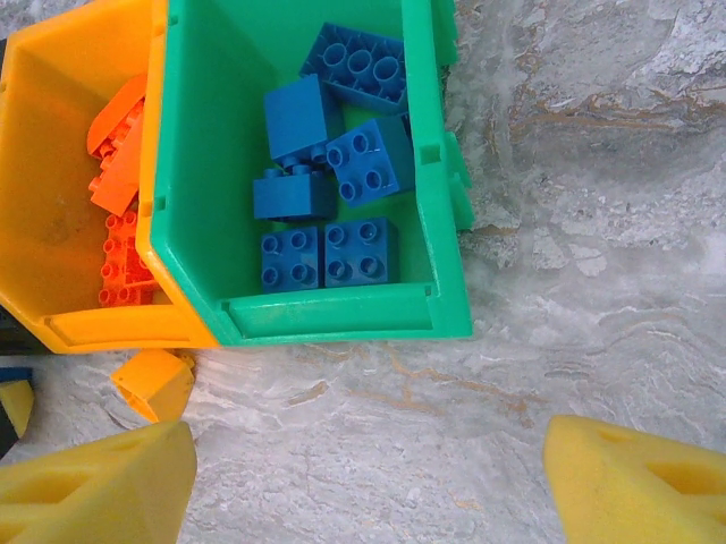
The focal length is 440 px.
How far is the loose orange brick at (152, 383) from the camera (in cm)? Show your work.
Real size ≈ 4.1 cm
Edge pixels: (113, 375), (189, 392)
Size in the image = sqrt((189 - 113)^2 + (392 - 375)^2) = 78 px
Distance from the camera = focal length * real size / size in the image = 440 * 4.1 / 78 = 23.1 cm
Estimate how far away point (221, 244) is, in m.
0.204
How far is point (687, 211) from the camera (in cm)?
18.1
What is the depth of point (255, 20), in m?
0.229
